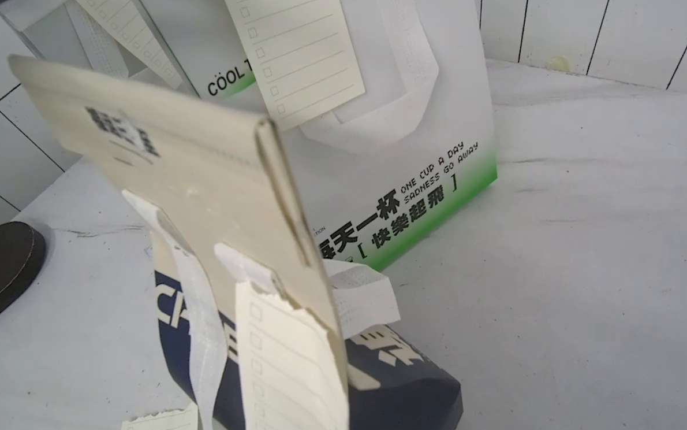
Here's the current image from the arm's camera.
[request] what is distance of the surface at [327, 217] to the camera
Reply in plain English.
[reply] About 11.6 inches.
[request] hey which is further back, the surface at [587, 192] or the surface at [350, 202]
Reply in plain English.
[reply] I think the surface at [587, 192].
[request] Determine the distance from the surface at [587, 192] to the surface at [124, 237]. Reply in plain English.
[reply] 19.5 inches or so.
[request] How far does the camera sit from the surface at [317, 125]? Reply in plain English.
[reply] About 10.4 inches from the camera.
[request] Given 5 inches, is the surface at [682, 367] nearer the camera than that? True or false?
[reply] False
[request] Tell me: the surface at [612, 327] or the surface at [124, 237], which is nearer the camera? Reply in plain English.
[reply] The surface at [612, 327] is nearer the lens.
